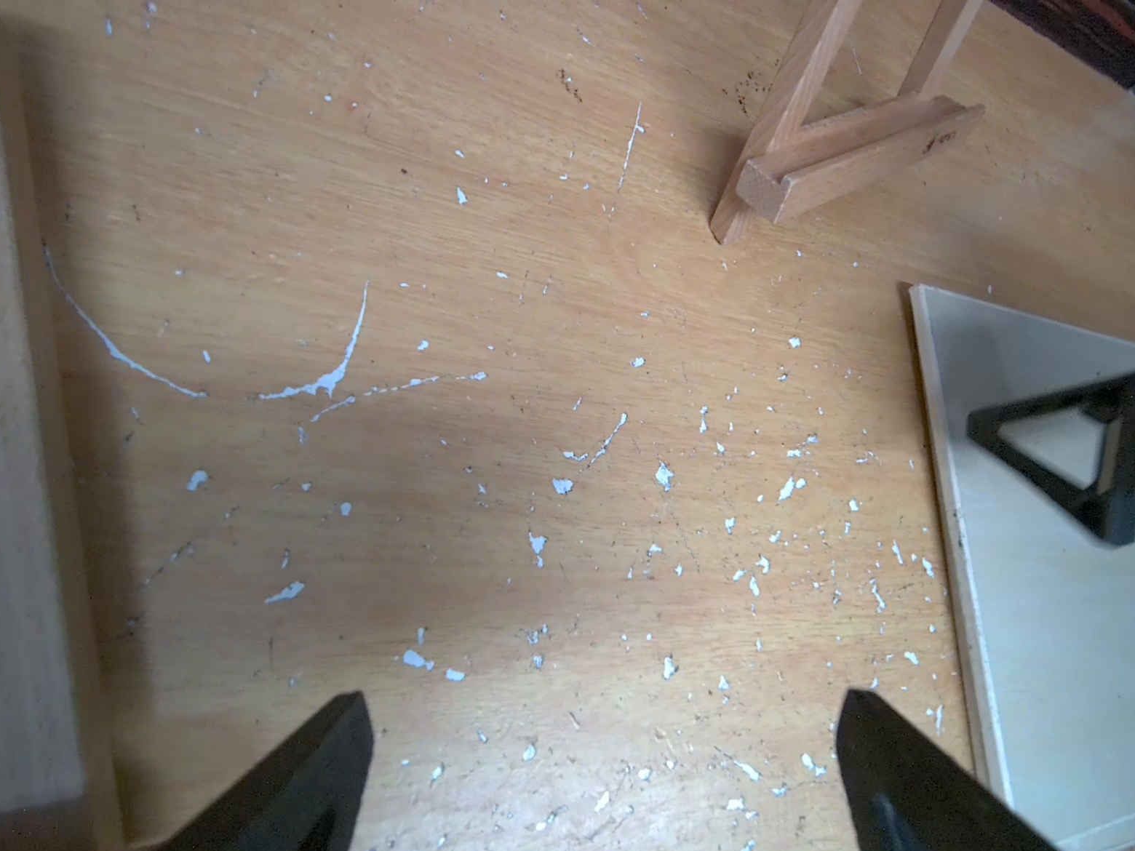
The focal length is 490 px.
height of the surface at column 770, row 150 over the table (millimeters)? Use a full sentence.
Relative to the table, the height of the surface at column 770, row 150 is 47mm.
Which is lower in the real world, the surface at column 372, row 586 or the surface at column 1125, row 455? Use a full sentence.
Of the surface at column 372, row 586 and the surface at column 1125, row 455, the surface at column 372, row 586 is lower.
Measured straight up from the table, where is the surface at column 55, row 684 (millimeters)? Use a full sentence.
Relative to the table, the height of the surface at column 55, row 684 is 23mm.
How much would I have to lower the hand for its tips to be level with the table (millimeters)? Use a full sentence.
The tool tip's height over the table is 102mm.
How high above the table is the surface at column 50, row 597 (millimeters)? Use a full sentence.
Relative to the table, the height of the surface at column 50, row 597 is 24mm.
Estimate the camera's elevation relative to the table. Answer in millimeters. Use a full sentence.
The camera is 199mm above the table.
